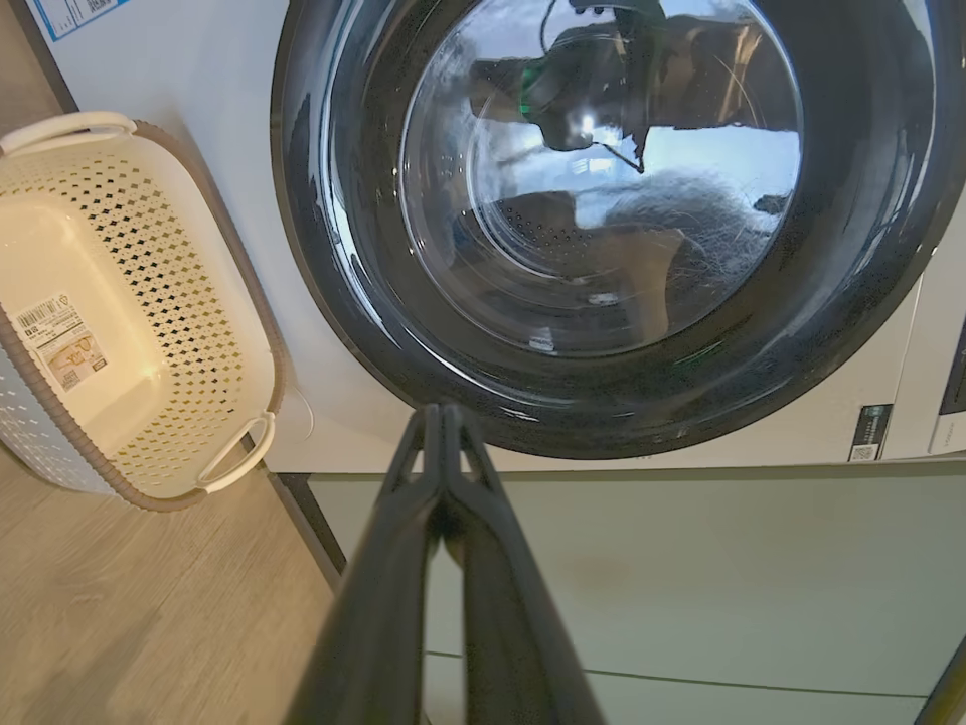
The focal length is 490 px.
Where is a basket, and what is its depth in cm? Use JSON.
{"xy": [79, 288], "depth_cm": 47.2}
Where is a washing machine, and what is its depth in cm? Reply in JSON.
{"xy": [679, 228], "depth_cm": 38.7}
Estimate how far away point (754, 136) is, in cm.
34.4
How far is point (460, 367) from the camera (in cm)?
45.9
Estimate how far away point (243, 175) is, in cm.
45.1
